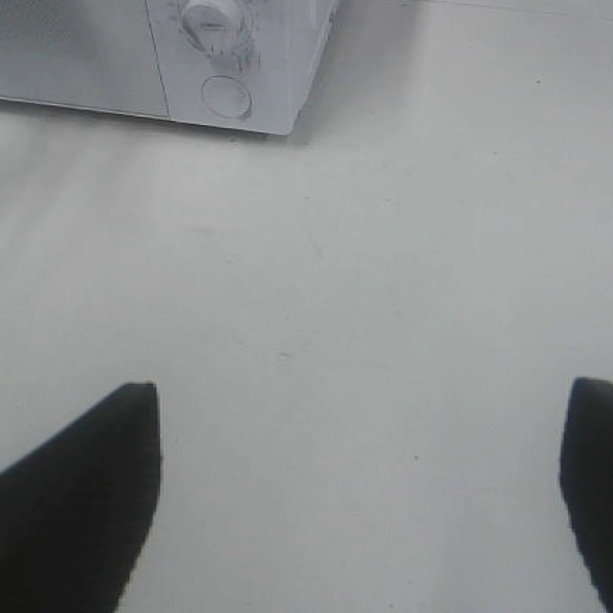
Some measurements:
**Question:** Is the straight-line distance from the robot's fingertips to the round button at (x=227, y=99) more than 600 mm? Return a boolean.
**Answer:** False

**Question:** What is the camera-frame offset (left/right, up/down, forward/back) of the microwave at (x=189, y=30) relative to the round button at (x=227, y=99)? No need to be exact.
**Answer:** Left 13 mm, up 31 mm, back 57 mm.

